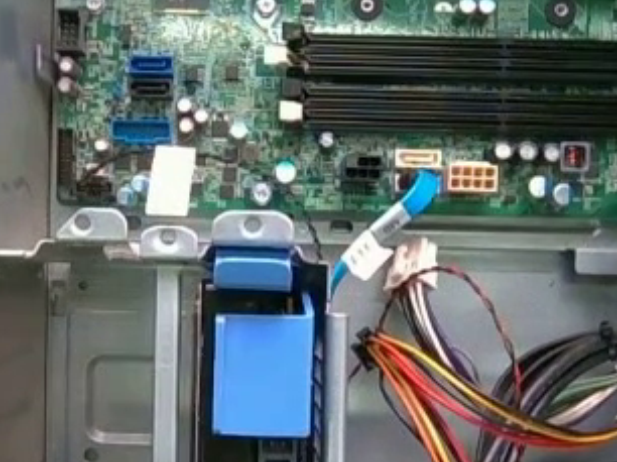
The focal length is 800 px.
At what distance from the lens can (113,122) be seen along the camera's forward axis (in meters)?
0.304

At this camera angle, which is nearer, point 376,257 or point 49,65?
point 376,257

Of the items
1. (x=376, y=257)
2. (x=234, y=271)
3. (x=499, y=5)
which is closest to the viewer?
(x=234, y=271)

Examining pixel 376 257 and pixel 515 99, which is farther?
pixel 515 99

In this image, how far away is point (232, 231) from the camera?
169 mm

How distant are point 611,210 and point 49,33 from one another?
0.228 m

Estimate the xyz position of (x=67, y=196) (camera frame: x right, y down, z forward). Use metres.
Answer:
(-0.094, -0.013, 0.305)

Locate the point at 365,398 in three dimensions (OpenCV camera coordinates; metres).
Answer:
(0.023, 0.068, 0.326)

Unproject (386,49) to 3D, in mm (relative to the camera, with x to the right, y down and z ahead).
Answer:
(29, -68, 314)

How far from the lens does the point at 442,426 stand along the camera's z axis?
0.846ft

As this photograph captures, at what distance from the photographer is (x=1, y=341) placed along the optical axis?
0.819 feet

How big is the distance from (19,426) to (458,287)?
177 millimetres

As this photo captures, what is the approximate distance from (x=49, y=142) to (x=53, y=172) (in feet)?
0.040

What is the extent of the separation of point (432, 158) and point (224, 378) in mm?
165

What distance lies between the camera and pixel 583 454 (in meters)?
0.331

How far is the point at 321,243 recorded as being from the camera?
321mm

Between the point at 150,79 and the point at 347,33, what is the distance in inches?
3.09

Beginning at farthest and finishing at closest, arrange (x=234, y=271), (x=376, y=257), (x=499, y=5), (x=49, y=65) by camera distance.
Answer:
(x=499, y=5) > (x=49, y=65) > (x=376, y=257) > (x=234, y=271)

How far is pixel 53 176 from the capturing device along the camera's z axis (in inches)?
12.07

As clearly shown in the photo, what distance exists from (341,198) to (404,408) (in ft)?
0.294

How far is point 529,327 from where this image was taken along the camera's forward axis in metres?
0.330

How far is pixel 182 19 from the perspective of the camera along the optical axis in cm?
31.3

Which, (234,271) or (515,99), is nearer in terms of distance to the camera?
(234,271)
